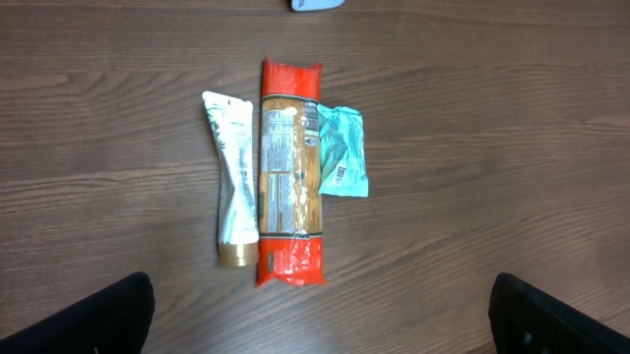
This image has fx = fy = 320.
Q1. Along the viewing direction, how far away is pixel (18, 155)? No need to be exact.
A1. Estimated at 36 cm.

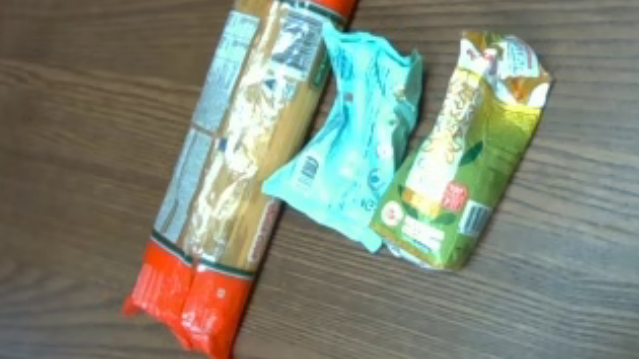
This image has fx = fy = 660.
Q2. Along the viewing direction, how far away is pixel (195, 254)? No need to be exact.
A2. Estimated at 44 cm.

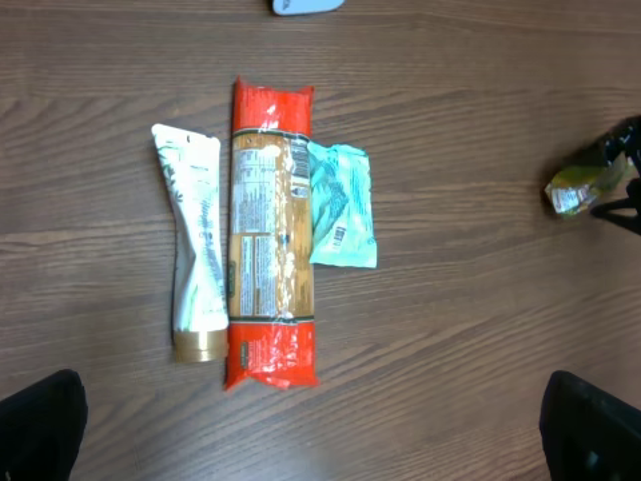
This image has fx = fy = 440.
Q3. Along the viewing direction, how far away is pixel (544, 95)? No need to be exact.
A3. Estimated at 60 cm.

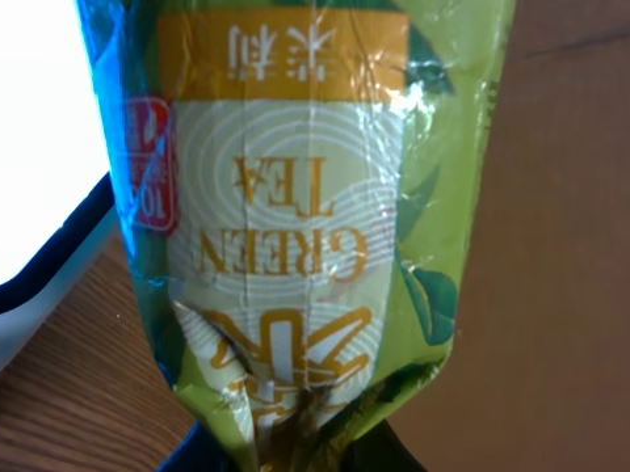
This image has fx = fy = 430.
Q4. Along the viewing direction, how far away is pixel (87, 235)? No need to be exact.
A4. Estimated at 10 cm.

